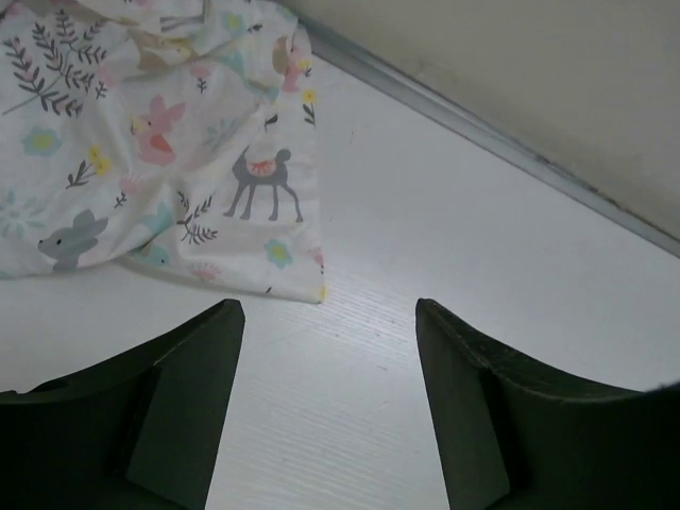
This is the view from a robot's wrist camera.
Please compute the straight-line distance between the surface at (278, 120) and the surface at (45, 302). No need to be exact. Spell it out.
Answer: Twenty-four centimetres.
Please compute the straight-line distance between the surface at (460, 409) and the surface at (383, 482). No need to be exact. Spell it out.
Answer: Thirty centimetres.
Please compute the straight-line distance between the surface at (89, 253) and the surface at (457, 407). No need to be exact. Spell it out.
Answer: Thirty centimetres.
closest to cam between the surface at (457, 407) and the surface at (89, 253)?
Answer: The surface at (457, 407).
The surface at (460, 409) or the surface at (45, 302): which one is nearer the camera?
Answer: The surface at (460, 409).
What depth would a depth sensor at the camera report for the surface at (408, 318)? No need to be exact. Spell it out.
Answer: Thirty-nine centimetres.
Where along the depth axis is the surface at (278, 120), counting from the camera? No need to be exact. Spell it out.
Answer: Thirty-nine centimetres.
